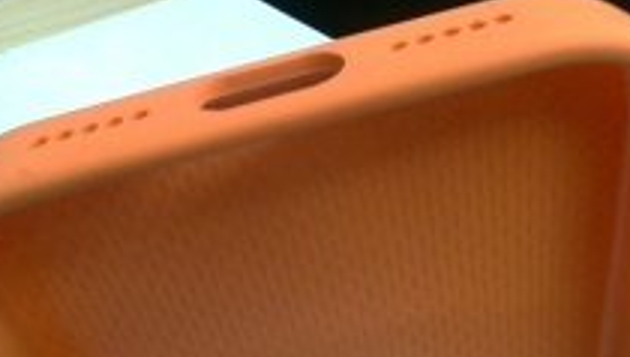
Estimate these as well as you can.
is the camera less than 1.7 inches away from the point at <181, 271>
Nope
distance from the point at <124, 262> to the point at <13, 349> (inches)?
In the real scene, the point at <124, 262> and the point at <13, 349> are separated by 0.7 inches, point to point.
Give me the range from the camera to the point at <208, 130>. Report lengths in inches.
Along the camera's viewing axis, the point at <208, 130> is 2.4 inches out.
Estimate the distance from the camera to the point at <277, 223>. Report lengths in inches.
The camera is separated from the point at <277, 223> by 3.0 inches.
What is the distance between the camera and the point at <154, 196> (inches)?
In camera coordinates, the point at <154, 196> has a depth of 2.8 inches.
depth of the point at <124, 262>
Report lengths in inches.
The z-distance from the camera to the point at <124, 262> is 3.0 inches.
